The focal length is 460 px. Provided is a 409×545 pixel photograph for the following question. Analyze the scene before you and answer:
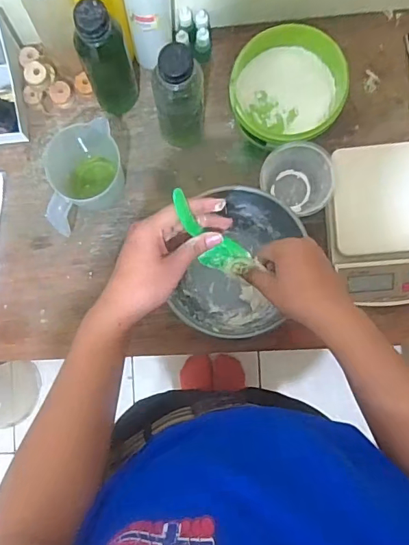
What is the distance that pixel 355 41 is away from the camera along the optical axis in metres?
0.750

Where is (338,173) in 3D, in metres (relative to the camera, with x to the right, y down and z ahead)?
(0.182, -0.133, 0.673)

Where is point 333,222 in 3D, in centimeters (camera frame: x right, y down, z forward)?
(18.1, -6.7, 67.9)

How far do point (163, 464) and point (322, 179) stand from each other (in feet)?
1.544

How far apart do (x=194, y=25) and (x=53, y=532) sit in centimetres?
68.7

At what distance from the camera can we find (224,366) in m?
1.382

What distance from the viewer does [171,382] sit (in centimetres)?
138.0

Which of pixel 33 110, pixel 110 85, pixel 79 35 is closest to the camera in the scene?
pixel 79 35

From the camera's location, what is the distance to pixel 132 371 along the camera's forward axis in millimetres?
1372

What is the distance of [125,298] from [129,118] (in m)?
0.396

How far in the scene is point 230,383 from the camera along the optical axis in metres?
1.372

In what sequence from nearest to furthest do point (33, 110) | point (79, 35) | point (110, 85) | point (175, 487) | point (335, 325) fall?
point (175, 487) → point (335, 325) → point (79, 35) → point (110, 85) → point (33, 110)

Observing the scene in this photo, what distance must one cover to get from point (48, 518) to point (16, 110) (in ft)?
1.862

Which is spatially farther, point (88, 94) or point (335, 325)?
point (88, 94)

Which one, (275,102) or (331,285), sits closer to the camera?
(331,285)

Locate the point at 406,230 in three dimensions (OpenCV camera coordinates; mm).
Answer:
(277, -54, 671)

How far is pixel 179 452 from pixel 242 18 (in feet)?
2.141

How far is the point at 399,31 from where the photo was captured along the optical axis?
0.751m

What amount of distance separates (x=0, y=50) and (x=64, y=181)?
20.2 cm

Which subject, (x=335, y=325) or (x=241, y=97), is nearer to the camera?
(x=335, y=325)

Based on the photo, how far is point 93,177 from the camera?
2.351 ft

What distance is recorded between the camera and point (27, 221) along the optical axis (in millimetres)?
709

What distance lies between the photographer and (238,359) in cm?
138.6
